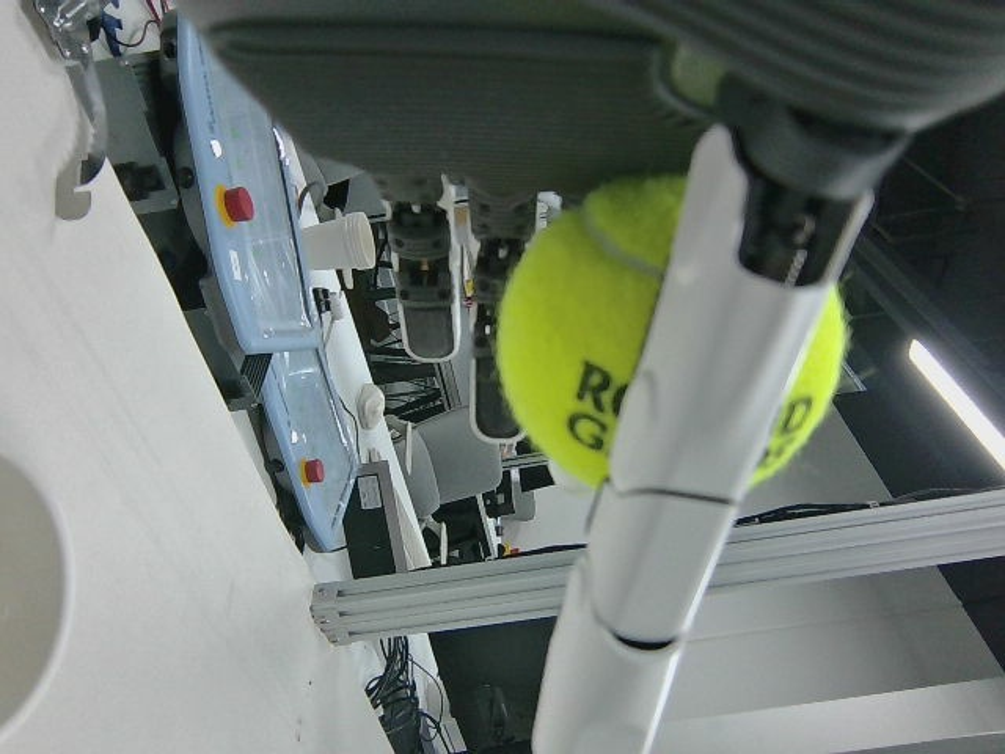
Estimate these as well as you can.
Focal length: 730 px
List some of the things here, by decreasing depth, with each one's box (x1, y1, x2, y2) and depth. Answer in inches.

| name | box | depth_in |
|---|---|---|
| white cup | [303, 212, 375, 270] | 39.5 |
| red emergency stop button | [302, 459, 325, 484] | 34.5 |
| red emergency stop button | [223, 187, 254, 223] | 24.0 |
| white cup | [0, 457, 71, 741] | 9.7 |

